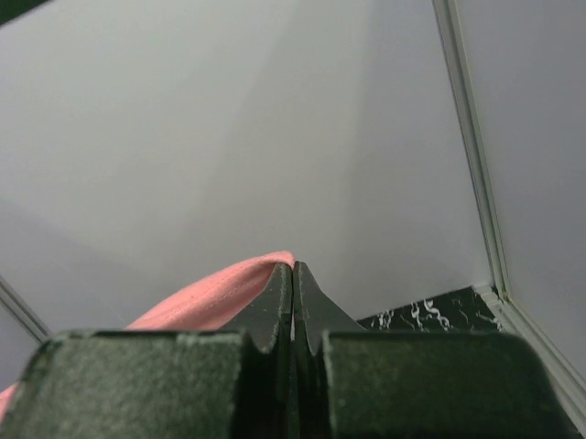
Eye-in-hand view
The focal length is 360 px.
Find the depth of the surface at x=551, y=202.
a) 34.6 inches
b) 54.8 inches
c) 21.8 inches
c) 21.8 inches
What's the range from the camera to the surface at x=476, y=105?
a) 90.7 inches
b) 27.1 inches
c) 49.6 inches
b) 27.1 inches
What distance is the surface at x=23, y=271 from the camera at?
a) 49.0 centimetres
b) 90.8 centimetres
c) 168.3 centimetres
b) 90.8 centimetres
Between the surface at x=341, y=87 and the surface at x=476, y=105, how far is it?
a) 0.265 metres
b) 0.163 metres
a) 0.265 metres
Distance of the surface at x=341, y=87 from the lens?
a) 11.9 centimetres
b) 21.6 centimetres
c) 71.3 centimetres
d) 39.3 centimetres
c) 71.3 centimetres
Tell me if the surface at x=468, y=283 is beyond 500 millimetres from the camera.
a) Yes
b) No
a) Yes
